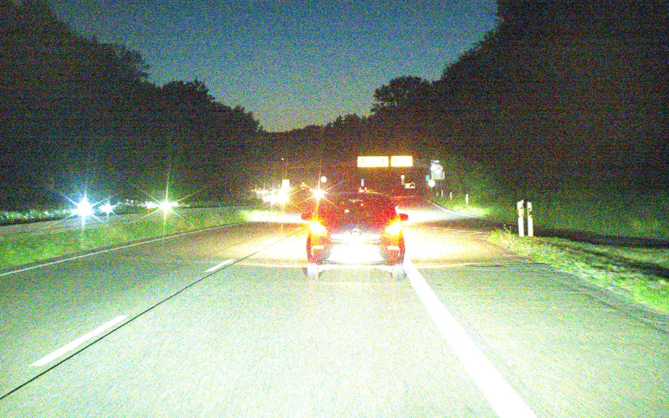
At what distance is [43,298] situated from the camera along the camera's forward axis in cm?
1709

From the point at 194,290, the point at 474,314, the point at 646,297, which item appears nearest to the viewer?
the point at 474,314

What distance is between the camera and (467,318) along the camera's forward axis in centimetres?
1467

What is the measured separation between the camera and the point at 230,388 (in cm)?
939

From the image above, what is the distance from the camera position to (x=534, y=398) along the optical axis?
29.6 ft

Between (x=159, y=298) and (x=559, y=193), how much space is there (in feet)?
157

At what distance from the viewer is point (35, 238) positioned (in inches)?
1027

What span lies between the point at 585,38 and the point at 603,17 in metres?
5.77

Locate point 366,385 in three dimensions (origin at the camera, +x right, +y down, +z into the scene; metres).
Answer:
(0.25, 1.39, 9.64)

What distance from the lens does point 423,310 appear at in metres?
15.7

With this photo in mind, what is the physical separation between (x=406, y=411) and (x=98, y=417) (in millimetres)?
2098

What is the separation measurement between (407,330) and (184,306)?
3658mm

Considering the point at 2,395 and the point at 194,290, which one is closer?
the point at 2,395

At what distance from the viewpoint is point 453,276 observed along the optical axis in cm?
2197

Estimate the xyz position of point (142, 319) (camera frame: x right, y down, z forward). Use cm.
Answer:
(-223, 127, 1414)

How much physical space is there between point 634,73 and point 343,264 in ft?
114

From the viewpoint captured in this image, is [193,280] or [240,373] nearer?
[240,373]

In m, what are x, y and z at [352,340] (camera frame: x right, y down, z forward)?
(0.18, 1.33, 12.42)

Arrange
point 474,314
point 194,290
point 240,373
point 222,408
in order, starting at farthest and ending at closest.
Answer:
point 194,290 → point 474,314 → point 240,373 → point 222,408

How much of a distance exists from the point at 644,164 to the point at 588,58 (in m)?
4.99

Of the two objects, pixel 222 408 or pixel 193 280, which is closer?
pixel 222 408

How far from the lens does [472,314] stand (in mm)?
15203

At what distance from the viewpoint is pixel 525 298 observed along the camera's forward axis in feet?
57.6
